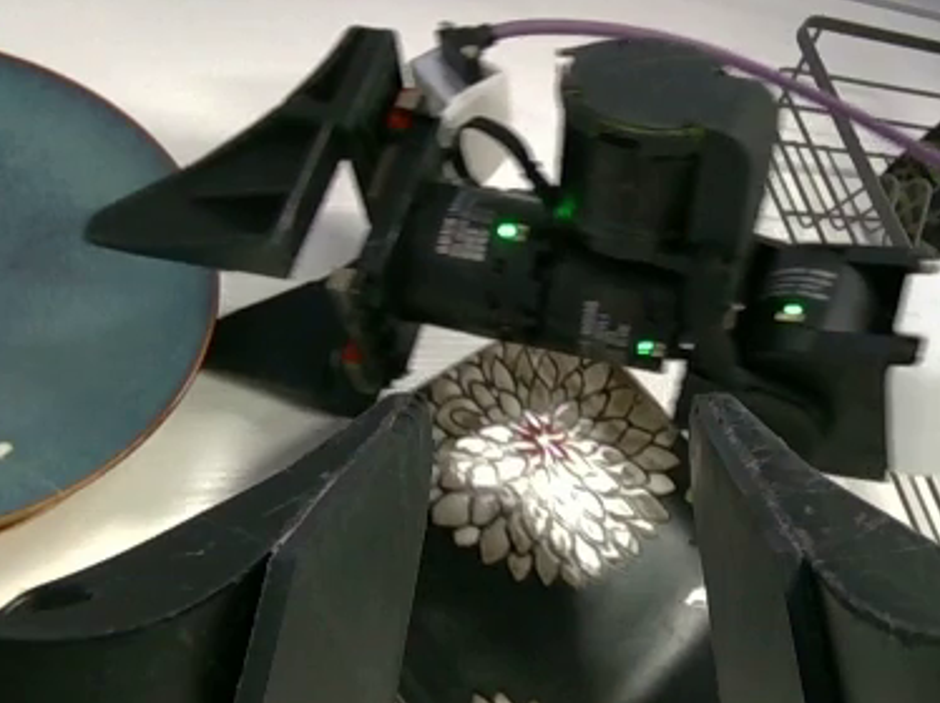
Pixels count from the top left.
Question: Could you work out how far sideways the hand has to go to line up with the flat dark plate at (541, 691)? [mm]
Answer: left: 16 mm

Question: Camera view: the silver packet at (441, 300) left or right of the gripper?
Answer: The camera can't see the silver packet from here.

